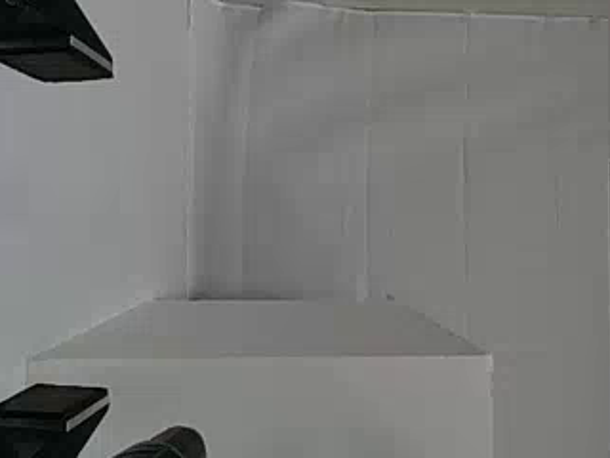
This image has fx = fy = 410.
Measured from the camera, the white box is 35.5 centimetres away.
